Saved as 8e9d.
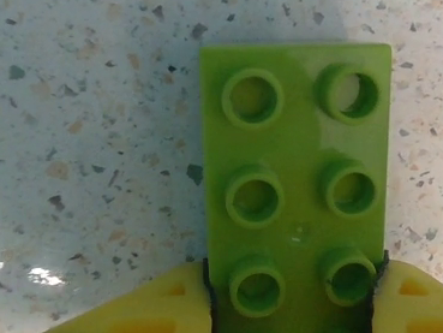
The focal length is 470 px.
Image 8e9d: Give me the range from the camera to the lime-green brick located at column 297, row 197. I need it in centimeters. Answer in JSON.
{"value_cm": 7.4}
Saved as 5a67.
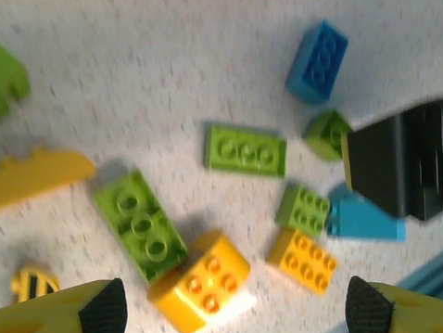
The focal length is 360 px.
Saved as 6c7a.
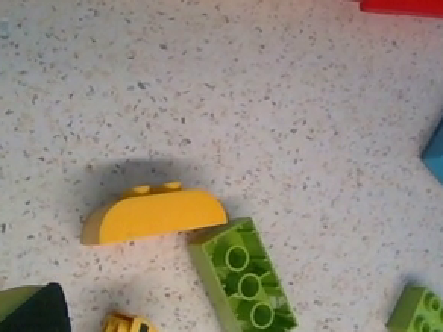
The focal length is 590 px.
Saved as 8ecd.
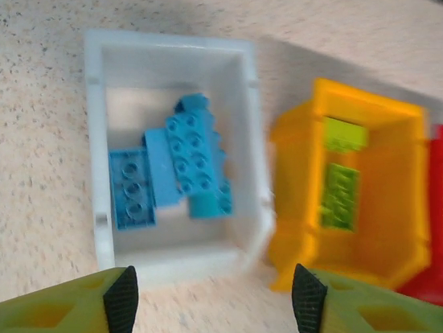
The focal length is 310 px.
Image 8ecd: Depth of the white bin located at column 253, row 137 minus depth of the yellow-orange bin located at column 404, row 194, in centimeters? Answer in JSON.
{"value_cm": -5.4}
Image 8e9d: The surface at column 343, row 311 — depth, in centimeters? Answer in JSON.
{"value_cm": 7.1}
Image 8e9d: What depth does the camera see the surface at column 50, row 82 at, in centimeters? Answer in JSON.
{"value_cm": 9.3}
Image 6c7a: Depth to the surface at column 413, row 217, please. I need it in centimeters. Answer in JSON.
{"value_cm": 39.1}
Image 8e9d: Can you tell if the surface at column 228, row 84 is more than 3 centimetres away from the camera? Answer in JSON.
{"value": true}
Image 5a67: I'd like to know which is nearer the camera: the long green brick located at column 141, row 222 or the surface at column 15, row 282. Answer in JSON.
{"value": "surface at column 15, row 282"}
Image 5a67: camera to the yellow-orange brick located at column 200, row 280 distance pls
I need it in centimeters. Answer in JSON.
{"value_cm": 21.0}
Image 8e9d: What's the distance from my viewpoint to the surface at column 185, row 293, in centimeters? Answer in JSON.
{"value_cm": 8.0}
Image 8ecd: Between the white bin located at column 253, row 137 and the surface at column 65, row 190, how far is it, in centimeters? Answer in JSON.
{"value_cm": 15.9}
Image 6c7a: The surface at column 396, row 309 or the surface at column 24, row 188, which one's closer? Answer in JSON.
{"value": "surface at column 24, row 188"}
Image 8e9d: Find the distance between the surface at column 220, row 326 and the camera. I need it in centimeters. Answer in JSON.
{"value_cm": 6.9}
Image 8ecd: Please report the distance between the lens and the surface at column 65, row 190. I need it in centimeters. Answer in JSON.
{"value_cm": 25.1}
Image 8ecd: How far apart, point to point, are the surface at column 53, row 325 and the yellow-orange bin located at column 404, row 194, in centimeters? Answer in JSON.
{"value_cm": 29.6}
